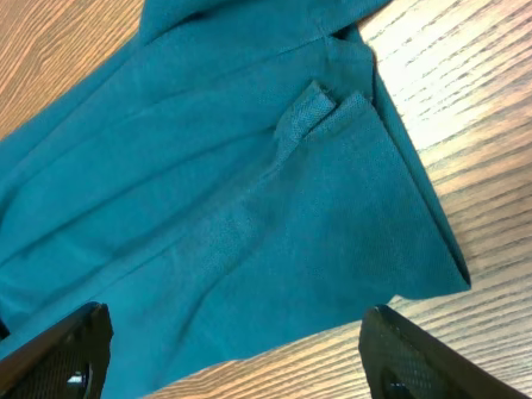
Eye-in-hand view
Query: Are you pointing at the garment at pixel (207, 198) closely enough that the miss is under 3 cm?
Result: No
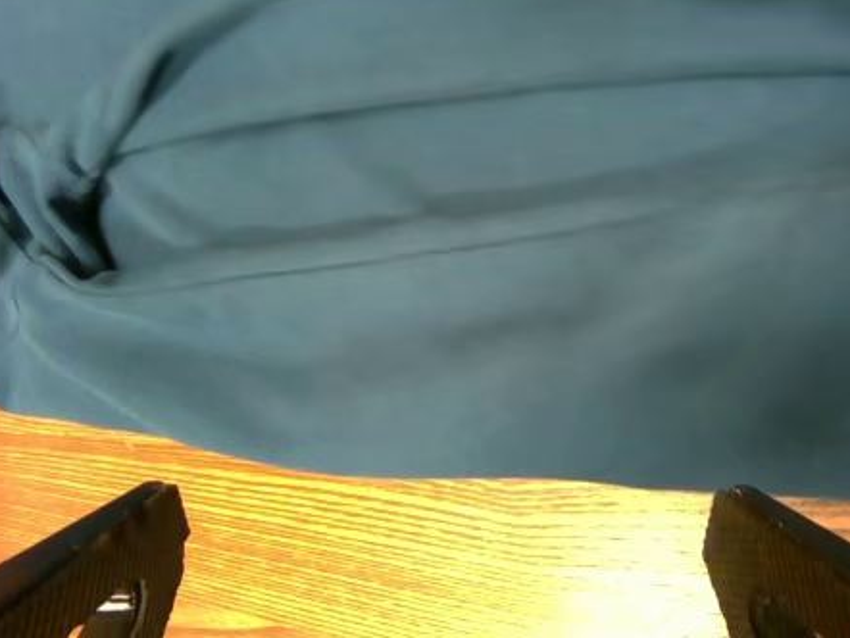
Query: Are you pointing at the garment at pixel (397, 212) closely enough that the miss is under 1 cm?
Result: No
